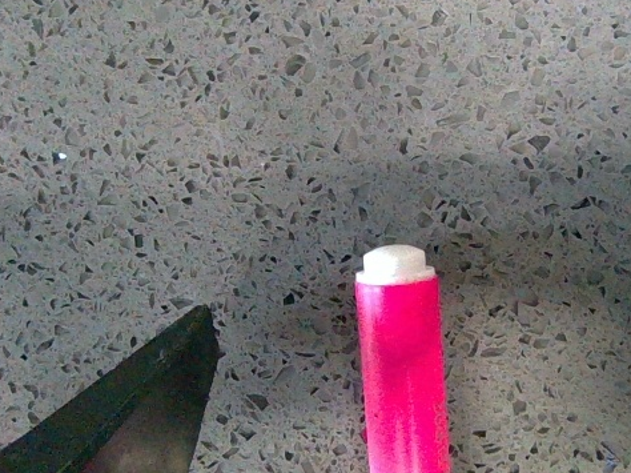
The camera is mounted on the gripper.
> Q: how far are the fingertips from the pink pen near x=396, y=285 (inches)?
roughly 0.5 inches
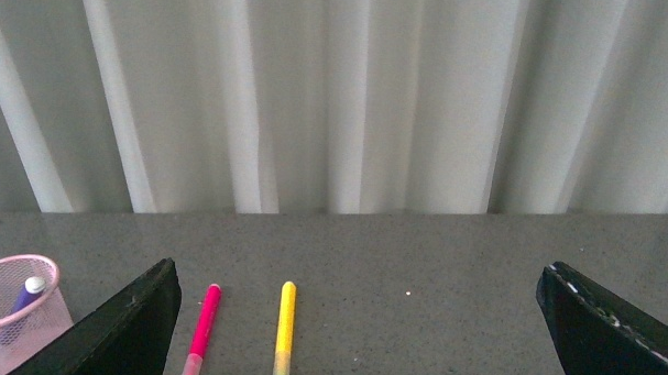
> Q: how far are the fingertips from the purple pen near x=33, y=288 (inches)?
roughly 15.9 inches
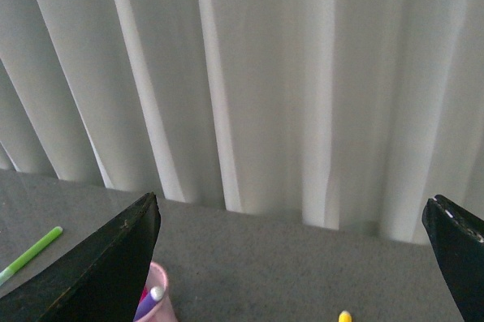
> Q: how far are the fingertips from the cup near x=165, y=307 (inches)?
roughly 13.9 inches
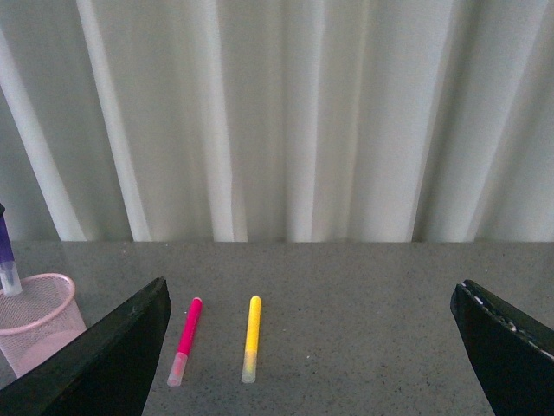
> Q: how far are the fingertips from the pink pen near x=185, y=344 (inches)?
roughly 15.0 inches
